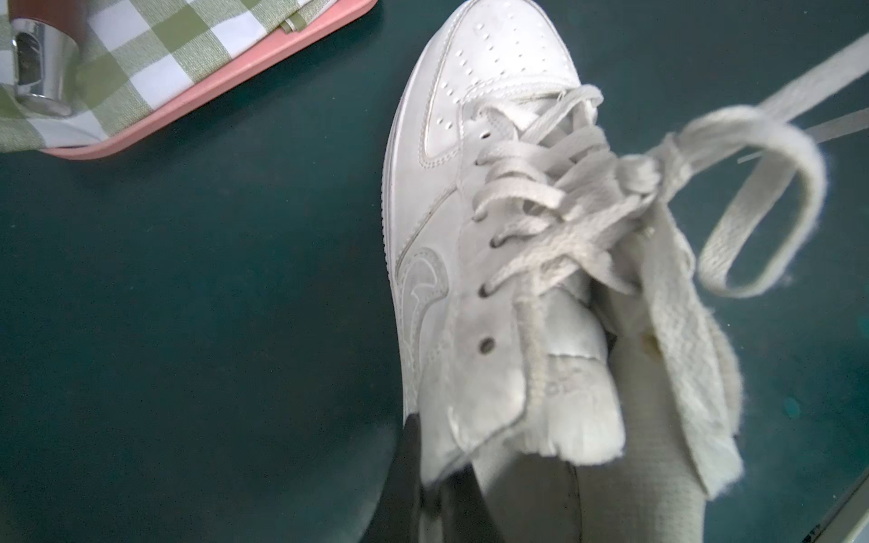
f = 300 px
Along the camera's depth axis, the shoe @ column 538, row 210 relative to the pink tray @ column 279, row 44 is closer.
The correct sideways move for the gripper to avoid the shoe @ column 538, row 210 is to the left.
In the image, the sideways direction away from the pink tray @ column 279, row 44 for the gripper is right.
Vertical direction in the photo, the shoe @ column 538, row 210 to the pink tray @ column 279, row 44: up.
